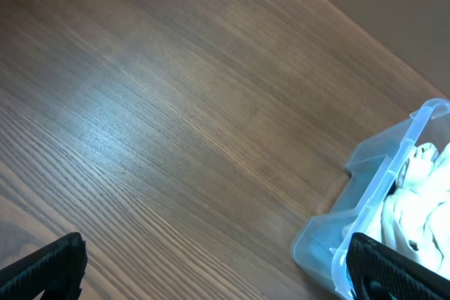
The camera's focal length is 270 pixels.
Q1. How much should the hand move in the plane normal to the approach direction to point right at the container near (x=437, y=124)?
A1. Right: 11.3in / down: 2.0in.

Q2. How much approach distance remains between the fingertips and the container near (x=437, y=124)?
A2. 10.2in.

